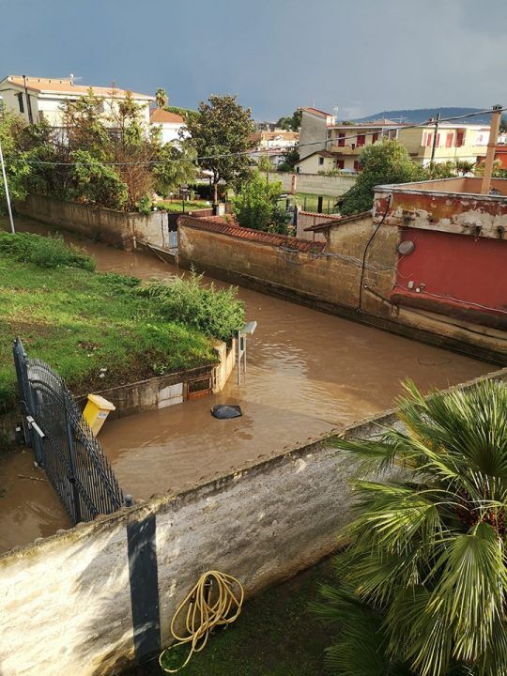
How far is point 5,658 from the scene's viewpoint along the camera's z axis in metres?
4.41

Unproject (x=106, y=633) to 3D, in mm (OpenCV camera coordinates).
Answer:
(-1421, 2855, 5035)

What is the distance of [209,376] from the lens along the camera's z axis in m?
11.5

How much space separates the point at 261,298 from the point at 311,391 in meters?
8.04

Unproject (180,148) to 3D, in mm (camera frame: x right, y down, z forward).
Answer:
(-4445, -11557, 31812)

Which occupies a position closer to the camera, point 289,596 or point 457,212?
point 289,596

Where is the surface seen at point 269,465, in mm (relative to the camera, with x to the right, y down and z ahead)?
(180, 1392, 5699)

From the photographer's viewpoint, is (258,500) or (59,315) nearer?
(258,500)

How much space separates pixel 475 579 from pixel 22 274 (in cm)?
1695

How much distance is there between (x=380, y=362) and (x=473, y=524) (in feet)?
34.1

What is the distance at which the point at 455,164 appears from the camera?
35438 millimetres

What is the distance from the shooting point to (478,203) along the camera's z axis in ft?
45.0

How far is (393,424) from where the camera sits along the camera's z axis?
23.0 ft

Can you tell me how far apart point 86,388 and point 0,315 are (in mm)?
4619

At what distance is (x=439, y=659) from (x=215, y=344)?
9177 mm

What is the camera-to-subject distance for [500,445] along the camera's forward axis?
3883mm

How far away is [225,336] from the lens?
41.4 feet

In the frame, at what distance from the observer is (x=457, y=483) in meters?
4.01

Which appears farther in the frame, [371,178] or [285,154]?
[285,154]

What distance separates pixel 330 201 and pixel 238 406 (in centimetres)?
3071

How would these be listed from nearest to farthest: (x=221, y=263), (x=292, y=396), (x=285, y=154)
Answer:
(x=292, y=396), (x=221, y=263), (x=285, y=154)

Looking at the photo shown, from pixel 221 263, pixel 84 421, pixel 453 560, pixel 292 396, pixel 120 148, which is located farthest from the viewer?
pixel 120 148

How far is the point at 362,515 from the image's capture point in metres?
4.04
